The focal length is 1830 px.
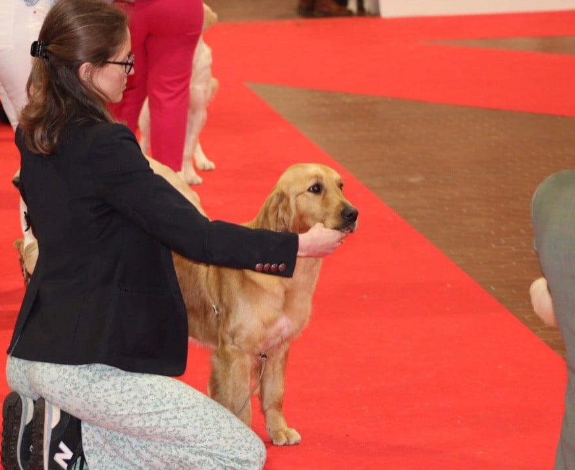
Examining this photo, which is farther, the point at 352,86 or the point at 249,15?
the point at 249,15

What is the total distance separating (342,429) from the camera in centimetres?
576

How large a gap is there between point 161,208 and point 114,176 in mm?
143

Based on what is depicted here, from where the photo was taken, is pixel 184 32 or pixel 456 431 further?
pixel 184 32

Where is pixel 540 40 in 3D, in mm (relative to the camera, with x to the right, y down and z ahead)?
(2776, -2133, 20095)

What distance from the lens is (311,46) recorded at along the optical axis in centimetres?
2015

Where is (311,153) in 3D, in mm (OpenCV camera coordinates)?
(160, -546, 12346)

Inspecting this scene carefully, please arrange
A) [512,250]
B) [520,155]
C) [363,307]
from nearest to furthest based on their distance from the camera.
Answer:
[363,307], [512,250], [520,155]

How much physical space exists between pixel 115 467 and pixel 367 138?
330 inches

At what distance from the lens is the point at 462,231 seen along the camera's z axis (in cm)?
958

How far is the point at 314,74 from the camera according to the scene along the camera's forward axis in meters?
17.5

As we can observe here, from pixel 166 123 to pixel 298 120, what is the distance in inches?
203

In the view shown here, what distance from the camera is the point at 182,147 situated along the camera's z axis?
366 inches

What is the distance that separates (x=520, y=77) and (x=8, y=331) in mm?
10372

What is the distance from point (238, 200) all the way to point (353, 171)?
1430mm

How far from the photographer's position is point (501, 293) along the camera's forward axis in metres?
8.02

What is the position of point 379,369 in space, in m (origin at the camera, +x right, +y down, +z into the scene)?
(0.33, 0.48, 6.53)

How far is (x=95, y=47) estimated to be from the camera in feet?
15.2

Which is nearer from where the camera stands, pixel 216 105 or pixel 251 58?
pixel 216 105

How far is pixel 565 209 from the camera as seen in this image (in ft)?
10.3

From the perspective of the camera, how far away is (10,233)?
9389 millimetres

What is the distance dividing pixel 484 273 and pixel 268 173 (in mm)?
3168

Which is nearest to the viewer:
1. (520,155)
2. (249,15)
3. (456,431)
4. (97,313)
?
(97,313)
